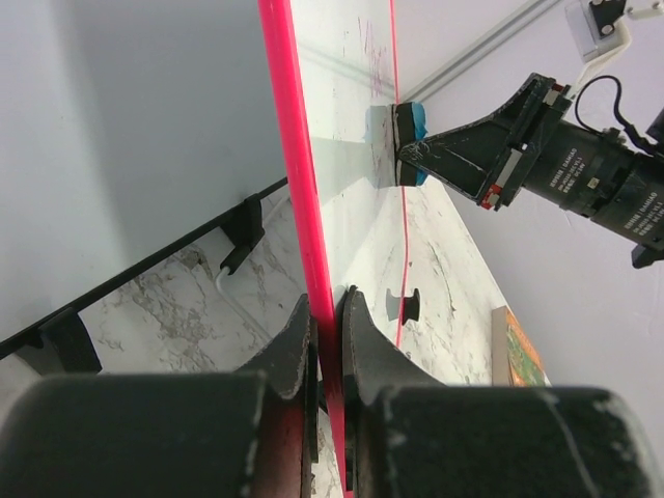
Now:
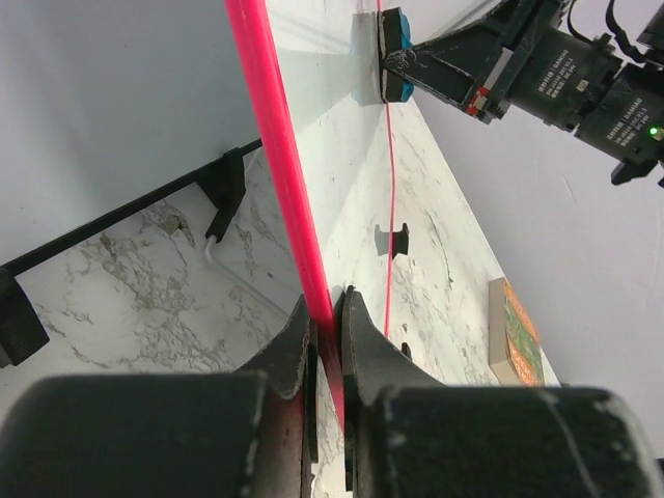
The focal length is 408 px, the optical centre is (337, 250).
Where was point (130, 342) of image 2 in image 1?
[156, 368]
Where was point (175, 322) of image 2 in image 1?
[195, 349]
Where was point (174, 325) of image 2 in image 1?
[195, 352]
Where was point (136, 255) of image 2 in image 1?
[161, 288]
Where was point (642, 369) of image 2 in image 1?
[649, 398]
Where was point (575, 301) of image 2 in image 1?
[578, 329]
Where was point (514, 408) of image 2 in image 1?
on the gripper
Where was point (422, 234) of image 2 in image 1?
[425, 265]
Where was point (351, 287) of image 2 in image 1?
moved
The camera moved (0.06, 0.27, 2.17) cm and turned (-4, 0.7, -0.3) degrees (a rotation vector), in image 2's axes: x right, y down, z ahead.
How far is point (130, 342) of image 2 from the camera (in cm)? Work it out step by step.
In image 1: (156, 368)
Lens distortion: small
With the camera's turn undone = (156, 368) rotated by (4, -0.7, 0.3) degrees = (153, 337)
Disparity in x = 153 - 130 = 23 px
Pixels from centre = 153 - 337 = -184 px
Depth = (focal length × move right - pixels from centre × move ahead) / disparity = (408 × 0.06 - (-184) × 2.17) / 23 = (24.48 - (-399.28)) / 23 = 423.76 / 23 = 18.4 cm
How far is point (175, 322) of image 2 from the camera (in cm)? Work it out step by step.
In image 1: (195, 349)
Lens distortion: small
With the camera's turn undone = (195, 349) rotated by (4, -0.7, 0.3) degrees = (191, 319)
Disparity in x = 191 - 175 = 16 px
Pixels from centre = 191 - 337 = -146 px
Depth = (focal length × move right - pixels from centre × move ahead) / disparity = (408 × 0.06 - (-146) × 2.17) / 16 = (24.48 - (-316.82)) / 16 = 341.3 / 16 = 21.3 cm
